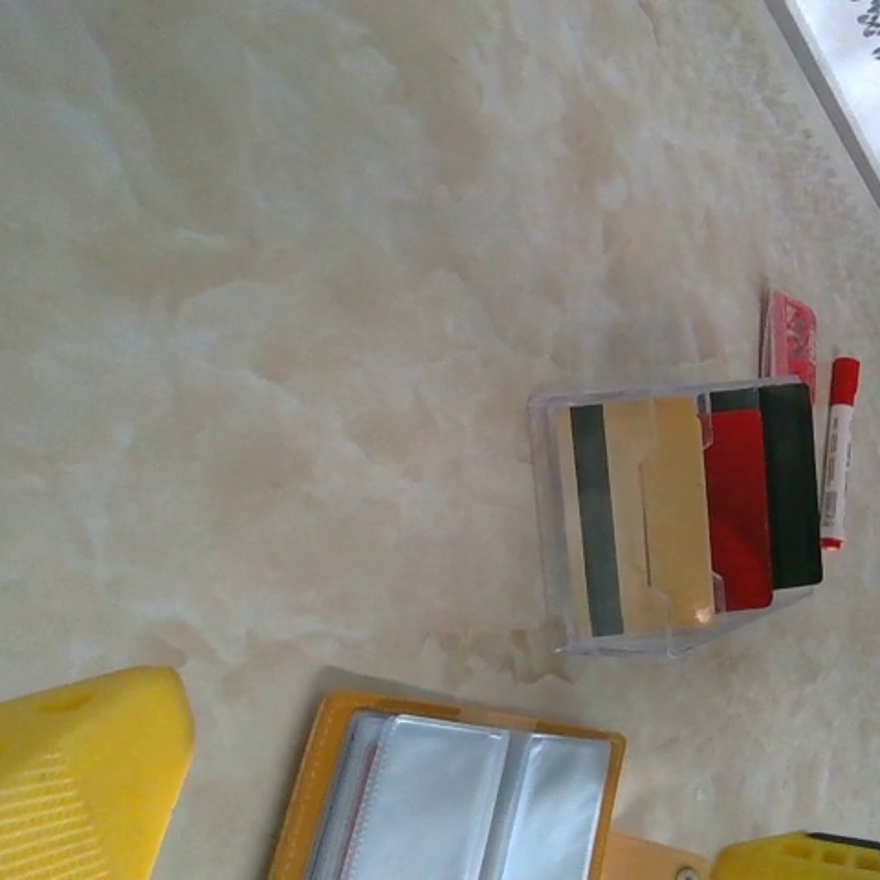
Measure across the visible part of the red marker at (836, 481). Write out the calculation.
Actual span ≈ 14.3 cm
Edge pixels: (831, 549), (847, 357)
Span in pixels = √((847 - 831)² + (549 - 357)²) = 193 px
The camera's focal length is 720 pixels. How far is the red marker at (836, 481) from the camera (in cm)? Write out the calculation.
Depth = focal length · actual span / span in pixels = 720 · 14.3 / 193 = 53.3 cm
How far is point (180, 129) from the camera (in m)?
0.185
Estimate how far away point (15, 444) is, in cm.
15.7
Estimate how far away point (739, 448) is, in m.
0.303
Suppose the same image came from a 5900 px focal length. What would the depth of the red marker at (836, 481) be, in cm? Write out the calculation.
Depth = focal length · actual span / span in pixels = 5900 · 14.3 / 193 = 437.2 cm
